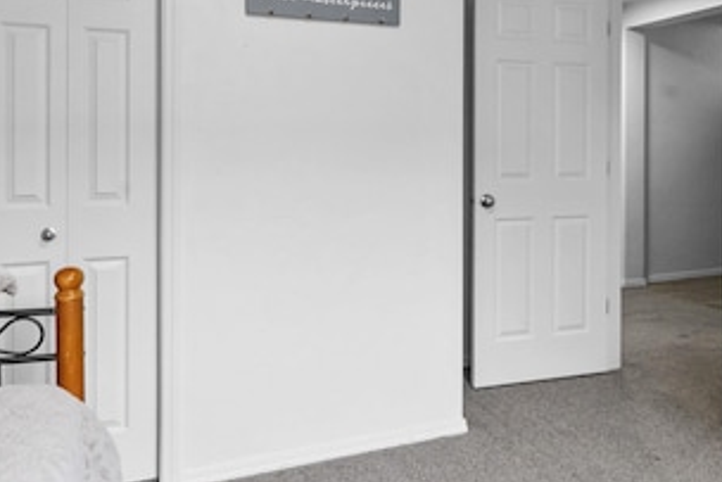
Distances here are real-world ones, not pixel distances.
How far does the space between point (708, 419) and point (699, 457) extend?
1.61ft

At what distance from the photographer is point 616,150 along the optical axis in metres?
3.90

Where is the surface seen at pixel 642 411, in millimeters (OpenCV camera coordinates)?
(1428, 859, 3338)

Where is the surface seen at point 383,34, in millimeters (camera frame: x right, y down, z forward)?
(109, -903, 2922)

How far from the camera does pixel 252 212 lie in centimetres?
281

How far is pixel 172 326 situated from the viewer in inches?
107

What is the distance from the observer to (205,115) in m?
2.70

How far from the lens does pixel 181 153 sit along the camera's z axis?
268cm

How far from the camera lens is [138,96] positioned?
8.85 feet

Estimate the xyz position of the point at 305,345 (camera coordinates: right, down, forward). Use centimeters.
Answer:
(-22, 44, 292)

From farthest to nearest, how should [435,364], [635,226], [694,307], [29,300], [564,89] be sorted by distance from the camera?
1. [635,226]
2. [694,307]
3. [564,89]
4. [435,364]
5. [29,300]

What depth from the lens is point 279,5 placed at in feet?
9.03

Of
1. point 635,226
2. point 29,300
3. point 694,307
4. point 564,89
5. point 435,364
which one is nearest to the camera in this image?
point 29,300

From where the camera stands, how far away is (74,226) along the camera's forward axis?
8.77ft

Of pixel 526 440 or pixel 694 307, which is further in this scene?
pixel 694 307

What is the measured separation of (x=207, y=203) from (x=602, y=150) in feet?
7.68

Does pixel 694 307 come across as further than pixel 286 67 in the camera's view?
Yes

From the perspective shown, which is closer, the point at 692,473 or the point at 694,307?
the point at 692,473

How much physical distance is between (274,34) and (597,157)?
81.7 inches

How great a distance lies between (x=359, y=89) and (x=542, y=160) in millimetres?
1351

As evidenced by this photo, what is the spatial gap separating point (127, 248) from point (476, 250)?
5.94 feet

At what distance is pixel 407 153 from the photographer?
301 cm

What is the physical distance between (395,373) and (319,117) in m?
1.18
